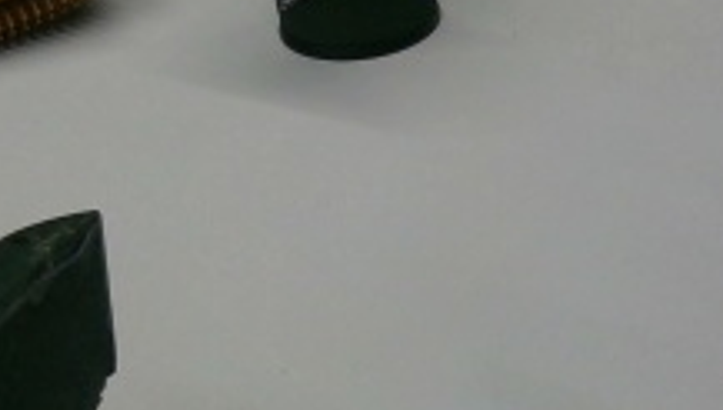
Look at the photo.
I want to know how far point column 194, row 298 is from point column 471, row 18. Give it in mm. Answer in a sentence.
A straight line from point column 194, row 298 to point column 471, row 18 would be 211 mm long.

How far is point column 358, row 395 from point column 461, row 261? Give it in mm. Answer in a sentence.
distance from point column 358, row 395 to point column 461, row 261 is roughly 59 mm

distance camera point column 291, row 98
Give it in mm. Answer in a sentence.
The z-distance from the camera to point column 291, row 98 is 322 mm.

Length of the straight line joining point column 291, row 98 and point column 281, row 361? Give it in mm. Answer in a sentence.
The distance of point column 291, row 98 from point column 281, row 361 is about 147 mm.

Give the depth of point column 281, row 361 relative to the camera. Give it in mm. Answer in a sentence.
The distance from the camera to point column 281, row 361 is 208 mm.

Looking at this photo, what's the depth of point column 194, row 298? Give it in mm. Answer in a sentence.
From the lens, point column 194, row 298 is about 232 mm away.

